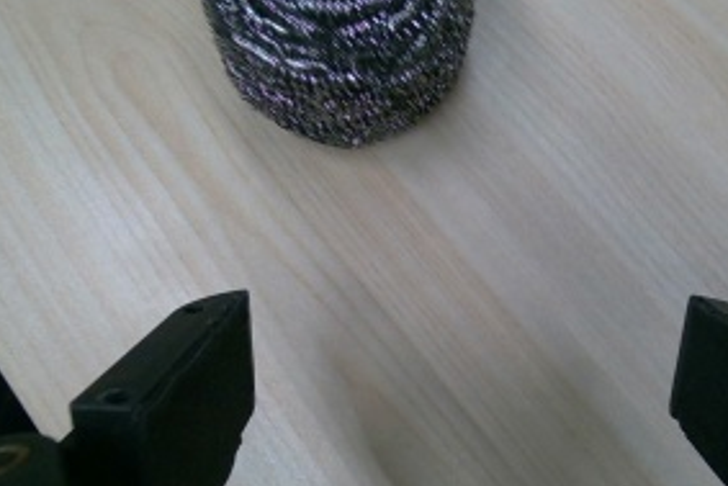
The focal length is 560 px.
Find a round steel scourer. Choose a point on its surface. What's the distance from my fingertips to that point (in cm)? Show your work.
Where the fingertips would meet: pixel (452, 312), depth ~ 11.2 cm
Round steel scourer: pixel (343, 42), depth ~ 11.1 cm
Ahead = object depth - fingertip depth = 11.1 - 11.2 = -0.1 cm
Right of the fingertips ~ -2.2 cm
Down from the fingertips ~ -5.4 cm
Straight-line distance = sqrt(ahead**2 + right**2 + down**2) = sqrt((-0.1)**2 + (-2.2)**2 + (-5.4)**2) = 5.8 cm
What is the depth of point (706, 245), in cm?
13.1
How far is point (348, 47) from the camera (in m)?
0.11
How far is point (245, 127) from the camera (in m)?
0.14
